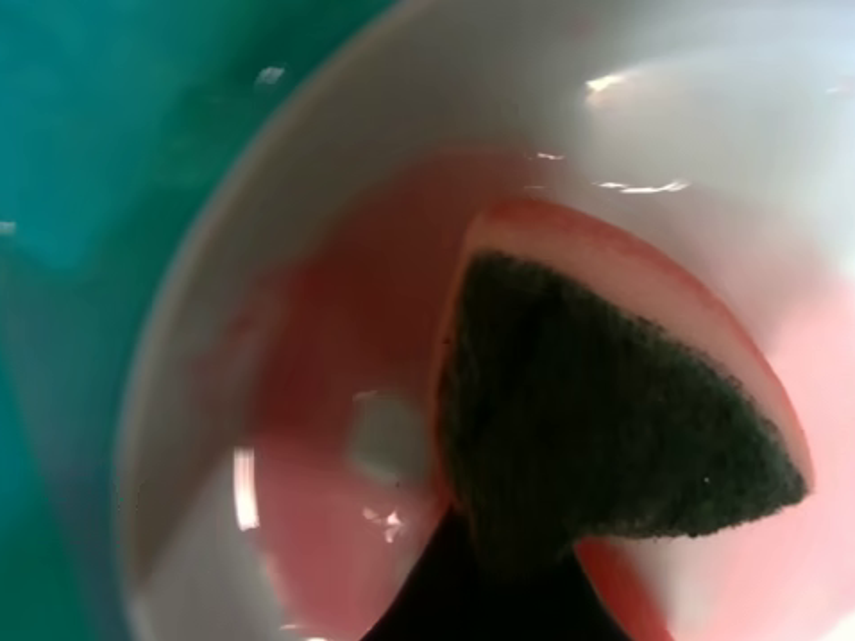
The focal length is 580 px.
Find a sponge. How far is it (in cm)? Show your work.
Pixel: (621, 430)
Endpoints: (565, 207), (642, 535)
Size in the image = √((642 - 565)² + (535 - 207)²) = 337 px
Real size ≈ 4.8 cm
Depth = focal length × real size / size in the image = 580 × 4.8 / 337 = 8.3 cm
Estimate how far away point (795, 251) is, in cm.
8.9
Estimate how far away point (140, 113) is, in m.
0.081
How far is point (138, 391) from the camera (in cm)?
9.3
